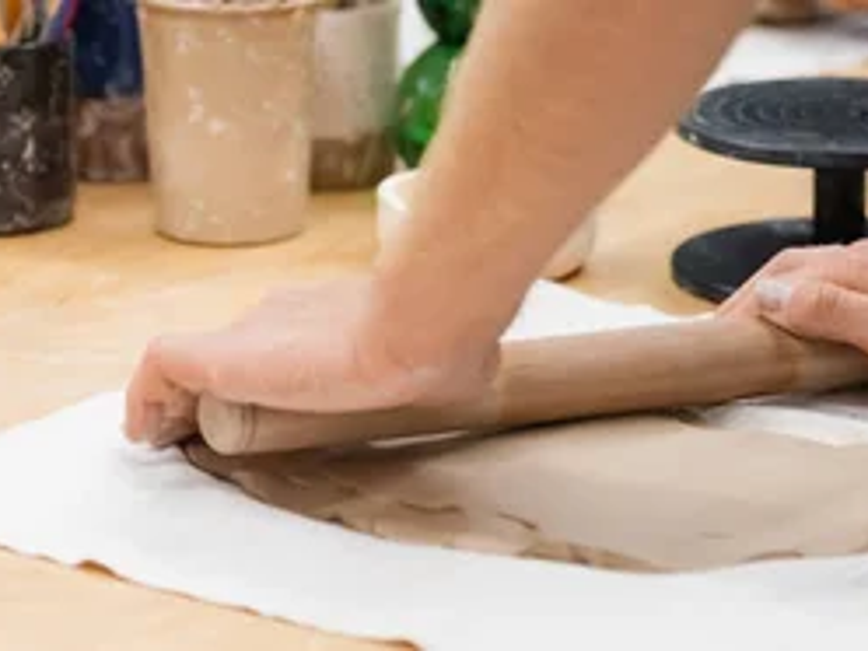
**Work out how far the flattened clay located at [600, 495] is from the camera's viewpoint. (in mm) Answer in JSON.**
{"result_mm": 1952}

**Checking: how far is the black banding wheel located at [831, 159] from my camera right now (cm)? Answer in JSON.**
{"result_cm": 223.1}

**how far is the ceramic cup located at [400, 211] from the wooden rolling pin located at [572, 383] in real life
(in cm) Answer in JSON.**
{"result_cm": 23.9}

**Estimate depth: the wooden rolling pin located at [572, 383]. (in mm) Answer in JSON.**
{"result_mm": 2016}

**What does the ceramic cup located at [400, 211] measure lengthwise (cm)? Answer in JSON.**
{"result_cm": 12.1}

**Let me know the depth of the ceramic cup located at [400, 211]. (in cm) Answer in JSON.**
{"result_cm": 220.8}

